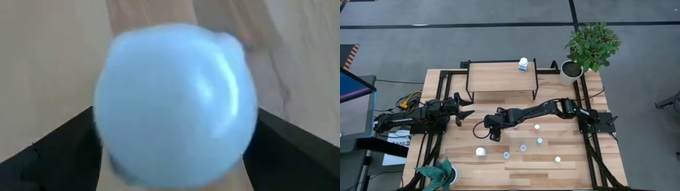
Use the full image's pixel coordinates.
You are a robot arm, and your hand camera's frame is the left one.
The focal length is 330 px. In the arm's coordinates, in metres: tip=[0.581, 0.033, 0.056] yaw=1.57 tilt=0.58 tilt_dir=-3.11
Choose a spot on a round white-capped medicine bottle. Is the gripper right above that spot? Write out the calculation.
Round white-capped medicine bottle: pixel (175, 104)
Going straight down, the gripper lands at: (173, 119)
Error right in the picture ≈ -0.002 m
Error up in the picture ≈ 0.002 m
Picture right, in the arm's axes = (cos(yaw), sin(yaw)) = (cos(1.57), sin(1.57)) = (0.001, 1.000)
Picture up, in the arm's axes = (-sin(yaw), cos(yaw)) = (-1.000, 0.001)
Move = error right * picture right + error up * picture up = -0.002 * (0.001, 1.000) + 0.002 * (-1.000, 0.001) = (-0.002, -0.002) m
Goal = tip + move = (0.581, 0.033) + (-0.002, -0.002) = (0.579, 0.031) m
Distance to move = sqrt((-0.002)^2 + (-0.002)^2) = 0.003 m
Lined up (within 0.02 m)? 0.003 < 0.02, so yes
